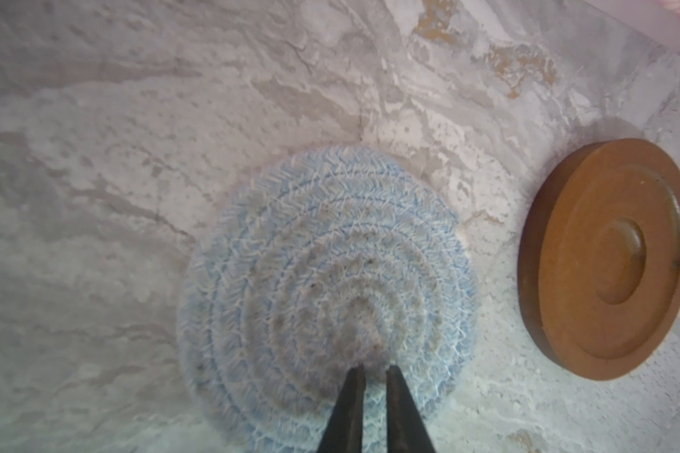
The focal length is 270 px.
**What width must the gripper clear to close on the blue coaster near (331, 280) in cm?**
10.5 centimetres

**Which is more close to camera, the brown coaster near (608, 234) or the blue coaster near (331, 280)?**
The blue coaster

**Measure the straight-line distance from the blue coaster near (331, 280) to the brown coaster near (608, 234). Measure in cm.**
13.5 centimetres

